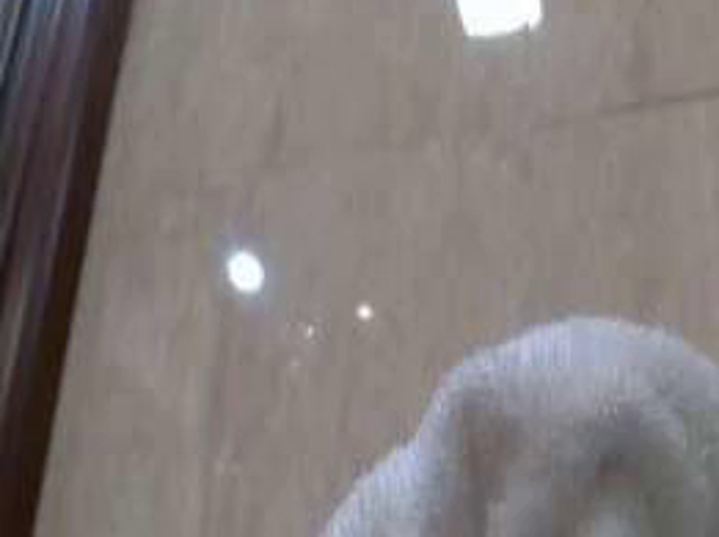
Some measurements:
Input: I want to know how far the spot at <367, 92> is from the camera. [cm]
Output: Roughly 58.3 centimetres
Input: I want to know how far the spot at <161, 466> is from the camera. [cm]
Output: Roughly 51.7 centimetres
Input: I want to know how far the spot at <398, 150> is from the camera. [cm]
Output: Roughly 55.4 centimetres
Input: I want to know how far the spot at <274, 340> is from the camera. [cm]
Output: Roughly 52.7 centimetres
